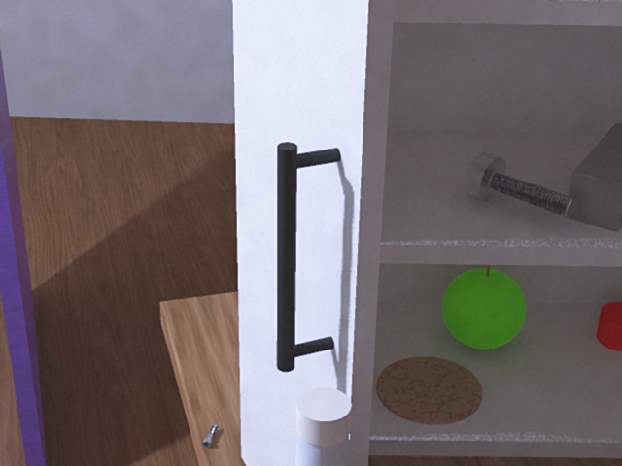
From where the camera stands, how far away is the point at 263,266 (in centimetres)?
73.7

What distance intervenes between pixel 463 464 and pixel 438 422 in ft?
0.134

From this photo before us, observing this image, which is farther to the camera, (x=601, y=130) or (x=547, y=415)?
(x=601, y=130)

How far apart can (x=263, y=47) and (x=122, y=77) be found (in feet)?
9.878

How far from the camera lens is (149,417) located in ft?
7.363

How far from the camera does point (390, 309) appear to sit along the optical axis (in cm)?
106.3

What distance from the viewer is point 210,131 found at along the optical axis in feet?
11.755

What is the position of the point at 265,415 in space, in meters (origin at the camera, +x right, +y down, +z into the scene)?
(-0.034, 0.137, 0.797)

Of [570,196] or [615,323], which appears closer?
[570,196]

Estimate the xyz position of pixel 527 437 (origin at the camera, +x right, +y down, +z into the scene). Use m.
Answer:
(0.183, 0.173, 0.892)

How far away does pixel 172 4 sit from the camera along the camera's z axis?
344.9 centimetres

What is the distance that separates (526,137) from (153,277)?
188.4 cm

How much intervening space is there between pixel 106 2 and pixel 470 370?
9.043ft

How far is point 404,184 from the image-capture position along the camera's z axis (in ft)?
2.901

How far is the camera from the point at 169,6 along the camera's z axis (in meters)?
3.453

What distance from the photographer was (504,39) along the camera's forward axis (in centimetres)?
94.3

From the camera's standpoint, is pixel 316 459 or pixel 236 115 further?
pixel 236 115
